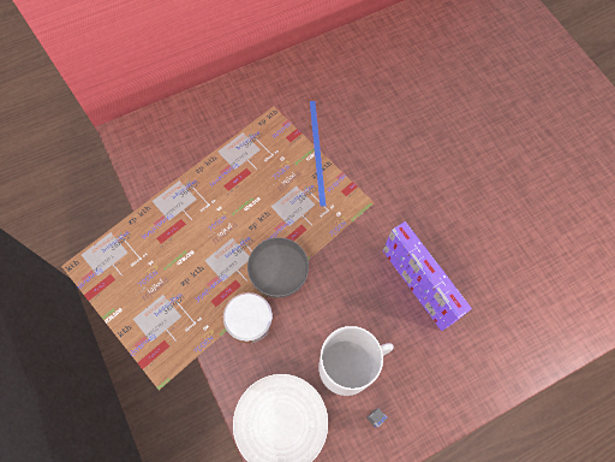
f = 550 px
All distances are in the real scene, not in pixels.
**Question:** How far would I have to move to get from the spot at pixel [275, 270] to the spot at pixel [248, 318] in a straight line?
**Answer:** About 111 millimetres

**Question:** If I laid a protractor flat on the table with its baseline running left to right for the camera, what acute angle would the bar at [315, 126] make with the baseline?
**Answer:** About 85 deg

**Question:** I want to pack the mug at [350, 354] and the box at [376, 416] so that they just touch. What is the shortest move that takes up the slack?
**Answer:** About 36 millimetres

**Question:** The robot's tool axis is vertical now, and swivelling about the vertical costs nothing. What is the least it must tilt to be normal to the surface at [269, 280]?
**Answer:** About 0 deg

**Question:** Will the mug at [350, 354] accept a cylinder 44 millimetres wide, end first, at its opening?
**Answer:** Yes

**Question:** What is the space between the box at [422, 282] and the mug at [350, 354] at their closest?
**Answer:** About 105 millimetres

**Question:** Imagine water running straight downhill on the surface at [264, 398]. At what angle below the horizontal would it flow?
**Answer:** About 33 deg

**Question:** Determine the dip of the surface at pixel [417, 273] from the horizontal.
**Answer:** About 89 deg

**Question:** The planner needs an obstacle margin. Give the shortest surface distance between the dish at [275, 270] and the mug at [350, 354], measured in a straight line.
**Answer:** About 109 millimetres

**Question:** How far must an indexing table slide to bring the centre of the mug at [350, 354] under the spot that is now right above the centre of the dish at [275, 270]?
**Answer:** About 212 millimetres

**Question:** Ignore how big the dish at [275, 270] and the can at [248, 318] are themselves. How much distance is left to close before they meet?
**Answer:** About 7 millimetres

